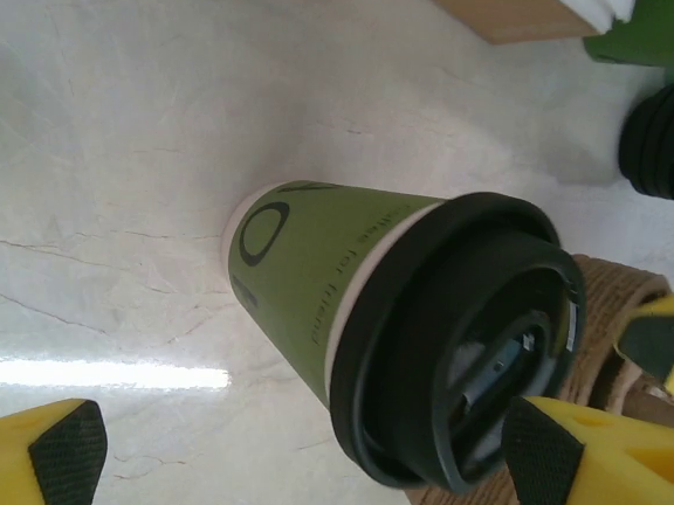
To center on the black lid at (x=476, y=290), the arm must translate right.
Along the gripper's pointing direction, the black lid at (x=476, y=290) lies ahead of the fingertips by 1.9 cm.
